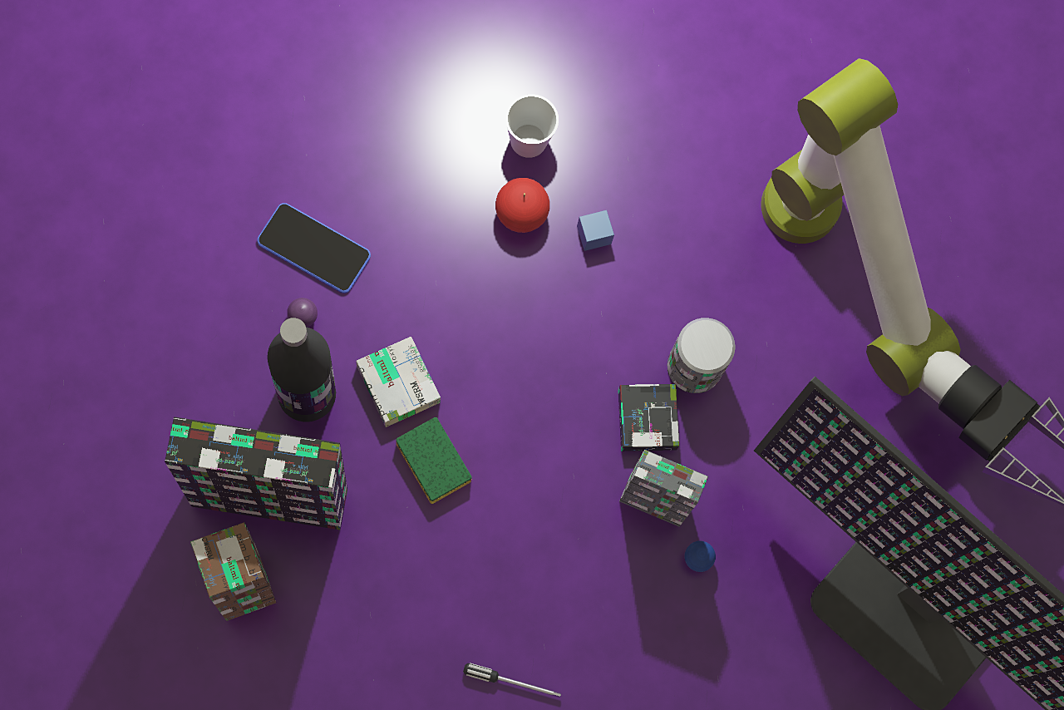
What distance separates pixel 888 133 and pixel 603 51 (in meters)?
0.41

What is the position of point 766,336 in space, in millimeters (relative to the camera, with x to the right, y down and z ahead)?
(314, -25, 2541)

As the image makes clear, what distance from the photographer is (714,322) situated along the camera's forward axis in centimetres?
242.6

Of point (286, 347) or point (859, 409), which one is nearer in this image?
point (286, 347)

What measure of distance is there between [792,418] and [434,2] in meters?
0.84

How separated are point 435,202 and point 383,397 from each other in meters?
0.29

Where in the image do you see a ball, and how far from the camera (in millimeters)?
[700, 556], 2417 millimeters

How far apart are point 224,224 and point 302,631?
55.3cm

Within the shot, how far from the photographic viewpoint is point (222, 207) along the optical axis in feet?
8.34

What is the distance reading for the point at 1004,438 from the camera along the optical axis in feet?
7.82

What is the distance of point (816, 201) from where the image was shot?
2439 mm

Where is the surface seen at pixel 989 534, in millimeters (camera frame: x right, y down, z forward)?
(487, 191, 2023)

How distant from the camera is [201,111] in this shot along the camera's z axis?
257.5cm

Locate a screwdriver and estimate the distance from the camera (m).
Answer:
(495,677), 2.386 m

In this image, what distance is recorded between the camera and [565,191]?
101.47 inches

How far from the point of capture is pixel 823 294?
256.2cm

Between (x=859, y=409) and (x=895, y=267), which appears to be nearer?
(x=895, y=267)

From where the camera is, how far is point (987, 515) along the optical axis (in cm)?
249.5
